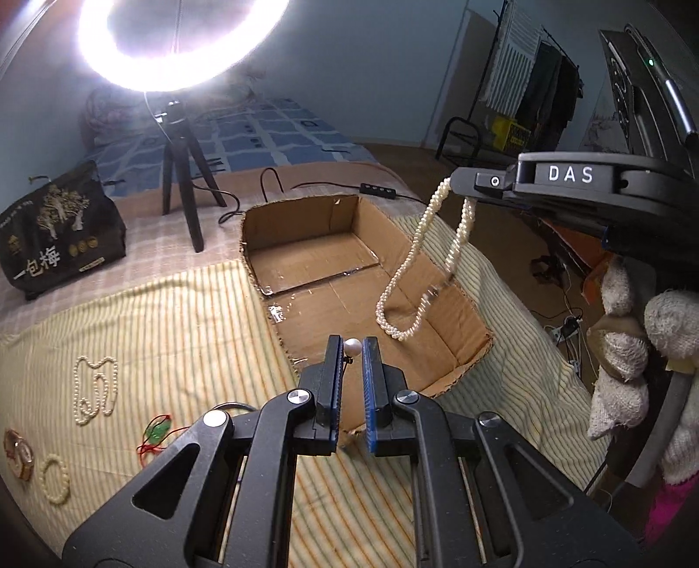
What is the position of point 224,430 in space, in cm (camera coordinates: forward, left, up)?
(6.2, 3.6, -4.4)

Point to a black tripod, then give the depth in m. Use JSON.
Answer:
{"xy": [184, 184], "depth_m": 0.291}

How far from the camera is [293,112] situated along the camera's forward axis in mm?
1004

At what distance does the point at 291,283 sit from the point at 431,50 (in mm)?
2043

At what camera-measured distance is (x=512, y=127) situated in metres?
1.582

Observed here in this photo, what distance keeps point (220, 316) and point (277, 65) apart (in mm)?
1543

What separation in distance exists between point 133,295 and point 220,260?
0.125m

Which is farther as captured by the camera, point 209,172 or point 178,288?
point 209,172

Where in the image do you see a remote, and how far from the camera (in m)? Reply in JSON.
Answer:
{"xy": [378, 190], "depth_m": 0.498}

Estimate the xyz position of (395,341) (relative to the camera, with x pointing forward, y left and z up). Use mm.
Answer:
(273, -47, -68)

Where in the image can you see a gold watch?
[20,452]

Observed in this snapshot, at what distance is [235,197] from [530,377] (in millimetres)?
520

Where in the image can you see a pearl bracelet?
(55,479)

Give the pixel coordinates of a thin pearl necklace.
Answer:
(95, 389)

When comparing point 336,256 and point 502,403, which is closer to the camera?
point 502,403

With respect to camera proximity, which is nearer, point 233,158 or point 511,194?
point 511,194

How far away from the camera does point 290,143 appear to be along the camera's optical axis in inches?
27.37

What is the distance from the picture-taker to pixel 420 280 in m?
0.302

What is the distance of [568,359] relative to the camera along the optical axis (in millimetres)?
680

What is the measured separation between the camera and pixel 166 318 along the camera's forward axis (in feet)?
0.789

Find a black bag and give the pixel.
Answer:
(61, 232)

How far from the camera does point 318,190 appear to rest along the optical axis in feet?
1.566

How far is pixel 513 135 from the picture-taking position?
64.50 inches
